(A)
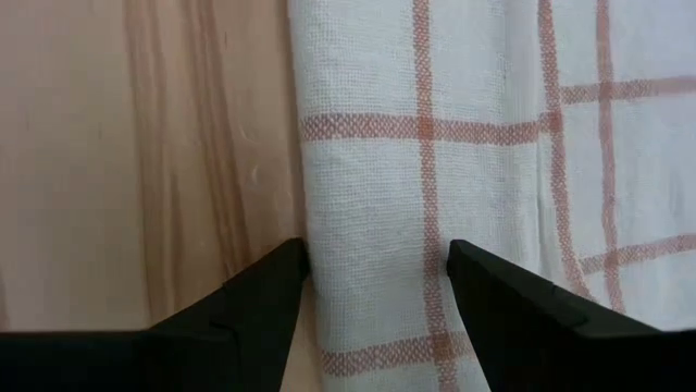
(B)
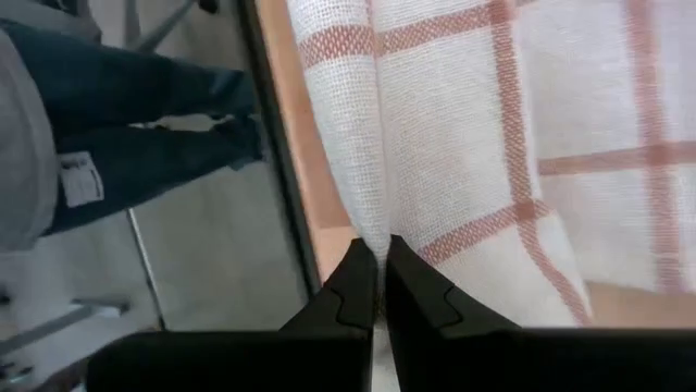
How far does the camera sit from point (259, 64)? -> 19.9cm.
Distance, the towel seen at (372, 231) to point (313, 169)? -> 10.7cm.
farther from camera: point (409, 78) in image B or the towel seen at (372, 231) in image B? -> Point (409, 78) in image B.
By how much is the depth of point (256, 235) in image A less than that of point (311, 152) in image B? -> 9.4cm.
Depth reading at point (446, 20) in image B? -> 12.9cm.
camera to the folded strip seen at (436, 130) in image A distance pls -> 11.0cm.
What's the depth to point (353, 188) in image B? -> 9.5cm.
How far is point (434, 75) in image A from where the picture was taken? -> 10.9cm.
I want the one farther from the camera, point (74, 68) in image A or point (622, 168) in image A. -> Point (622, 168) in image A.
